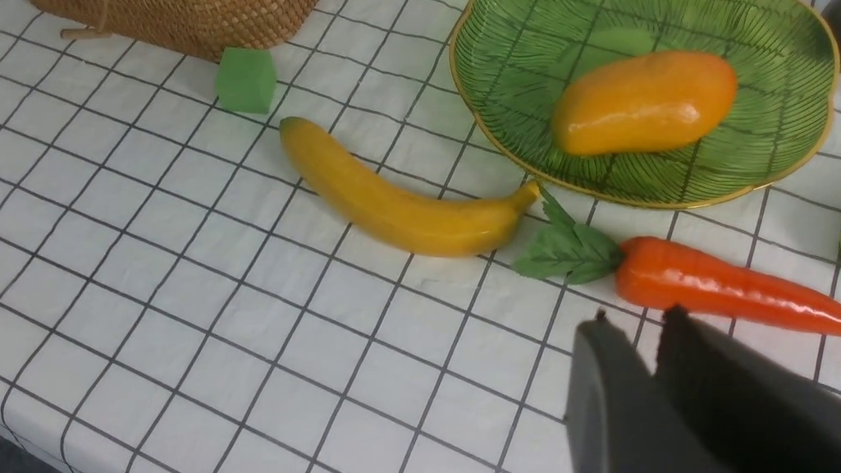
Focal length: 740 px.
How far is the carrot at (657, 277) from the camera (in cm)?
41.6
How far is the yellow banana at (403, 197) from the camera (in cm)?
50.2
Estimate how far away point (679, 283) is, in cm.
42.6
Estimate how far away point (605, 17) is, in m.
0.582
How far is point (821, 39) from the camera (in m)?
0.503
